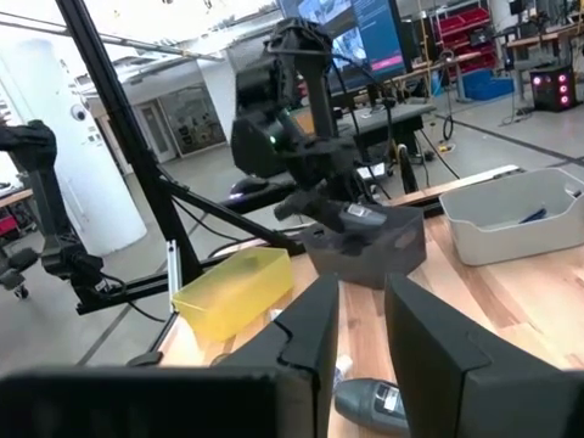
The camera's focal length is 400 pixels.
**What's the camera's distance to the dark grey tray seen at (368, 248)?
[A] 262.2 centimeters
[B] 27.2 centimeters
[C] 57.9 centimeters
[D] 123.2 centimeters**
C

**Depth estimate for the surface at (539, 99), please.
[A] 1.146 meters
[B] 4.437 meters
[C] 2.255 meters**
B

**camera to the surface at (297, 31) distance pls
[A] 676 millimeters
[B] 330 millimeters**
A

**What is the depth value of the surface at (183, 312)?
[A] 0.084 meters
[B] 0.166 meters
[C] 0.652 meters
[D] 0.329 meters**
C

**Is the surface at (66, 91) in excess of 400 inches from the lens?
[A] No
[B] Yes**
A

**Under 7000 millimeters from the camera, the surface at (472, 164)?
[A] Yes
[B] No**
A

